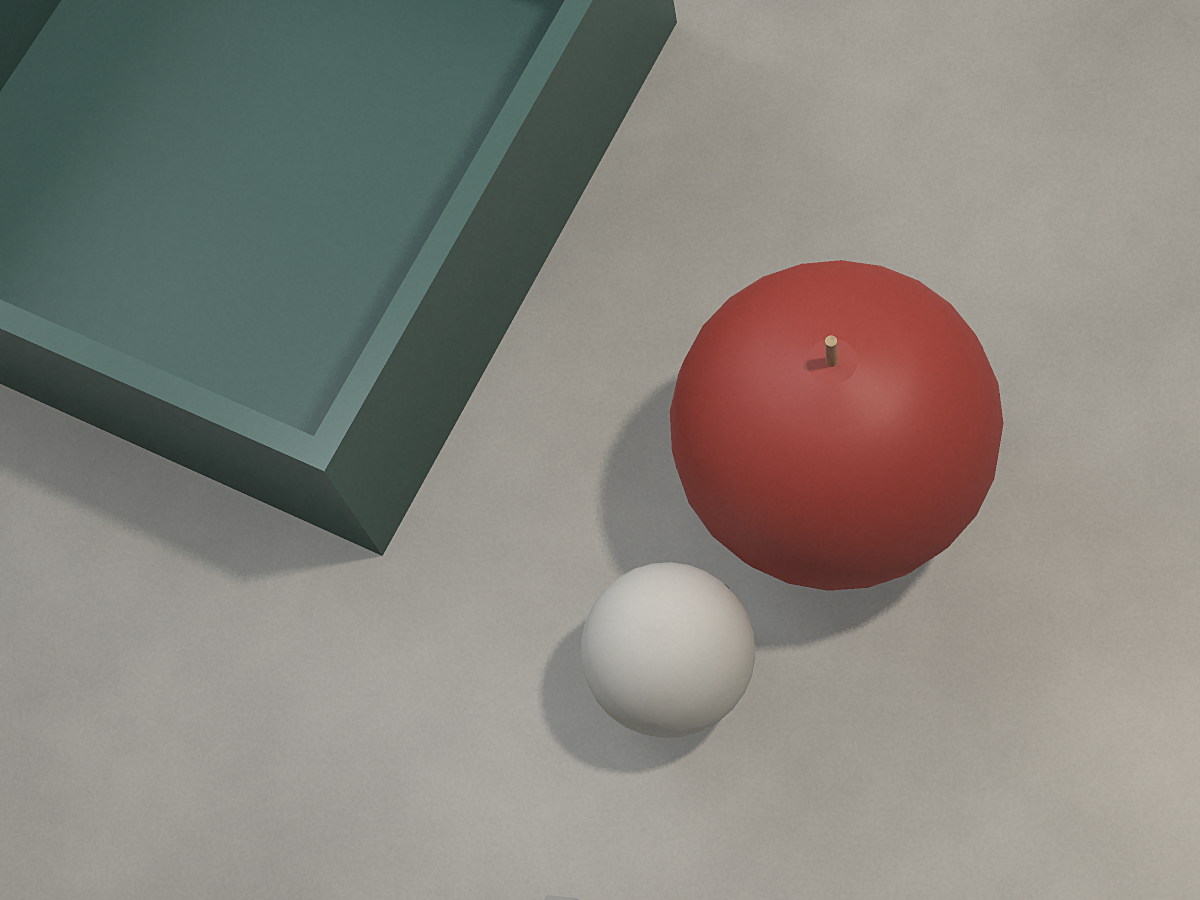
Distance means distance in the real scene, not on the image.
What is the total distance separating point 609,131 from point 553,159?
3.5 centimetres

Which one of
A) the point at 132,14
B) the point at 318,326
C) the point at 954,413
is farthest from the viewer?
the point at 132,14

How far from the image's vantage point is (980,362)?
17.07 inches

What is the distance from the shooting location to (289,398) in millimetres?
508

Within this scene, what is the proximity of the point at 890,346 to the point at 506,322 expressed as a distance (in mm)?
122

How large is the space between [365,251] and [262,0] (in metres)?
0.09

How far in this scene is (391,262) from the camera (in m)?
0.52

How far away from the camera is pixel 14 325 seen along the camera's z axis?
1.520 ft

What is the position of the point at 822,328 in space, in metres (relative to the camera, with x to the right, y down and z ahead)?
(0.048, -0.026, 0.424)

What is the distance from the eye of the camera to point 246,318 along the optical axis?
0.52 meters

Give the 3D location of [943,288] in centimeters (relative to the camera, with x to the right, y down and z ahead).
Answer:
(8.7, -4.1, 49.9)

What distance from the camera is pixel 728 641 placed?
437 millimetres

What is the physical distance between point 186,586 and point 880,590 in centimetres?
17.2

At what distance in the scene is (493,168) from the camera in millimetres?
463

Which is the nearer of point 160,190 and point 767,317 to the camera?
point 767,317

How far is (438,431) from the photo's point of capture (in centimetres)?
49.3

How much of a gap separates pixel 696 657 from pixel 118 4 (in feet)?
0.88

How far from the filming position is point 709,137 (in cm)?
52.5

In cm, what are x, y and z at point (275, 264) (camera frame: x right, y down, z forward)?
(-8.6, -4.9, 52.3)

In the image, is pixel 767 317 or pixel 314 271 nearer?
pixel 767 317

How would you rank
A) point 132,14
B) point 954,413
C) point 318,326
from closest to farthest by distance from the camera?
point 954,413 → point 318,326 → point 132,14

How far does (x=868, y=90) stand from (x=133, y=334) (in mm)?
204

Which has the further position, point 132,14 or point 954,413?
point 132,14
